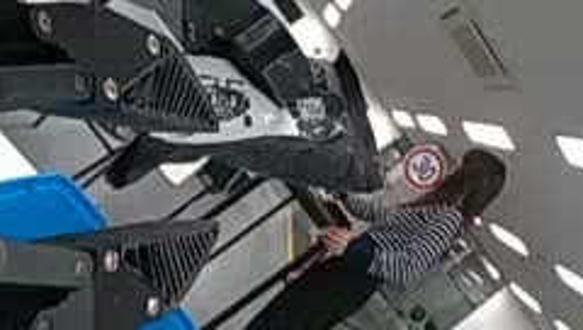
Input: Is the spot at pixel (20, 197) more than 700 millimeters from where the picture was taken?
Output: no
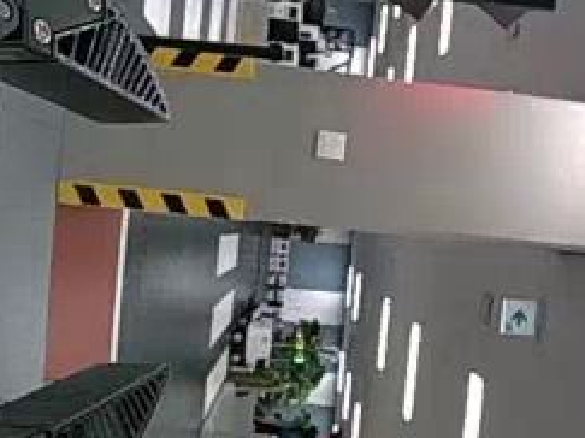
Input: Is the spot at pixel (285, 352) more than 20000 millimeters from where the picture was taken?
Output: no
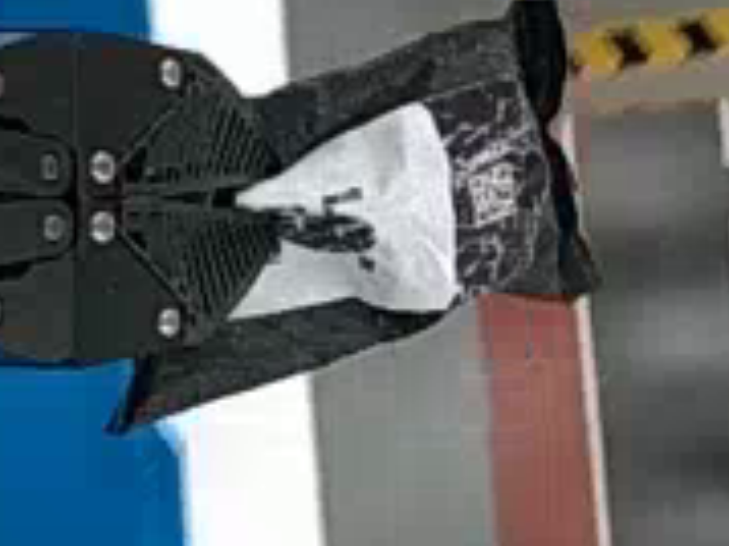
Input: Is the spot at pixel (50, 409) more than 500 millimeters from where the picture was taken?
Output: no
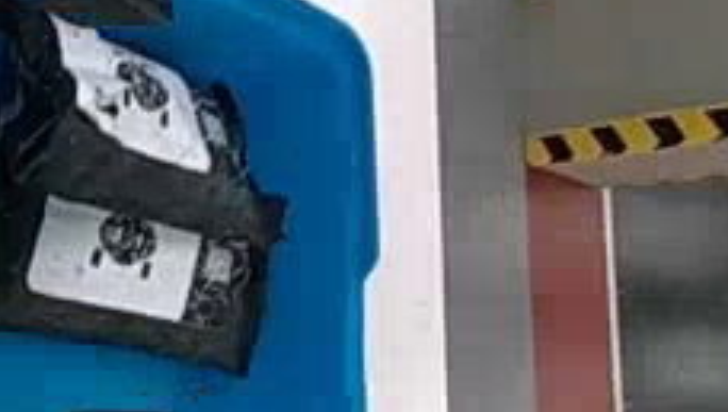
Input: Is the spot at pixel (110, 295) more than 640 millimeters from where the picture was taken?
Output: no
